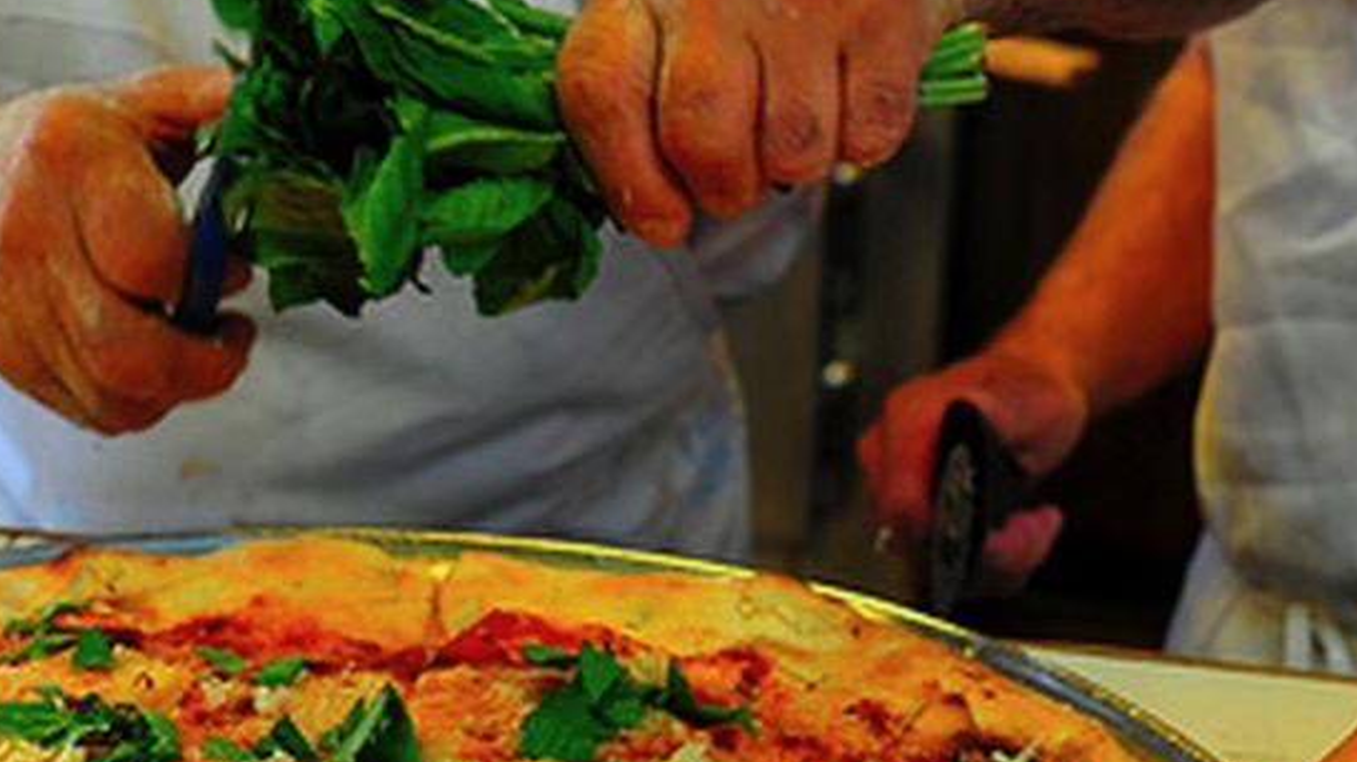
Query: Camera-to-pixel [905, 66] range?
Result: Approximately 1.47 m.
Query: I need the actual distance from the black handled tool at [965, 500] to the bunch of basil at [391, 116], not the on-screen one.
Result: It comes to 0.35 m.
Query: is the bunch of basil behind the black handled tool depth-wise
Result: nope
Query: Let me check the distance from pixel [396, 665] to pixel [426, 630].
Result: Best guess: 0.04 m.
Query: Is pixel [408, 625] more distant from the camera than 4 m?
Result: nope
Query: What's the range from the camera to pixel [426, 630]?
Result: Estimated at 1.58 m.
